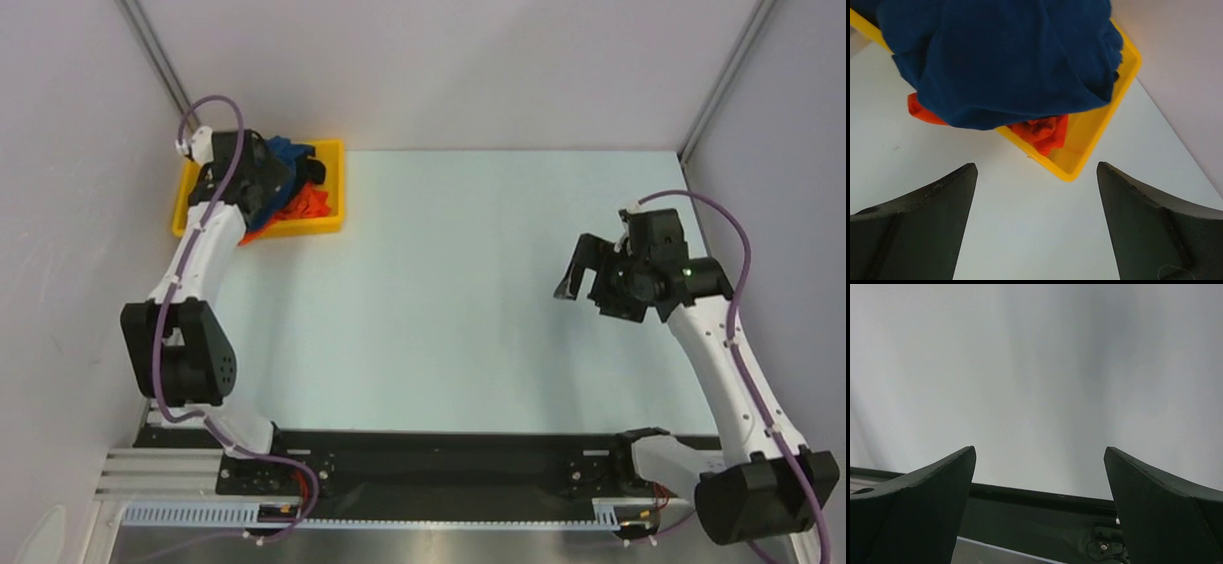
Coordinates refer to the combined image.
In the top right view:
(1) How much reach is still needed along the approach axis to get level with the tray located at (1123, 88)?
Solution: ~20.8 cm
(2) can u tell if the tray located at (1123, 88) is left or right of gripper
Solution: Right
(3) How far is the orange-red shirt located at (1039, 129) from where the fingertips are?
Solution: ~12.6 cm
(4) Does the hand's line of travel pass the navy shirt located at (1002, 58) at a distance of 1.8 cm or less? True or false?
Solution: False
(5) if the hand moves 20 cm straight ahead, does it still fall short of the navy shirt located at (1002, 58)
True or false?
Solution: False
